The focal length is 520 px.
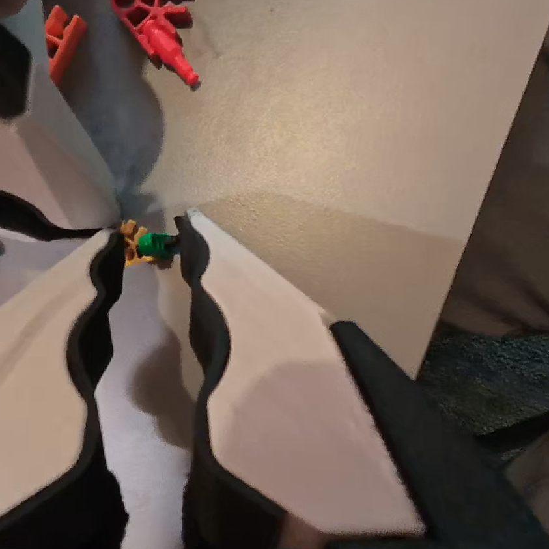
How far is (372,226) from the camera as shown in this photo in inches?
5.78

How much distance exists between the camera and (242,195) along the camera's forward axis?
149 mm

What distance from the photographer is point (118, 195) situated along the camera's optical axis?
15.1cm

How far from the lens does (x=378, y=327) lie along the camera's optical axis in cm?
14.6

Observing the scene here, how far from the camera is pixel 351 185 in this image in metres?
0.147

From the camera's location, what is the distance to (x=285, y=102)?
0.149 m

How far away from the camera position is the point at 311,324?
0.099m

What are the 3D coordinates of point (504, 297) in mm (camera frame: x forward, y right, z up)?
(276, 102, -11)

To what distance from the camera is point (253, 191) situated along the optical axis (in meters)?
0.149

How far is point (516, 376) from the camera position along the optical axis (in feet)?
2.730
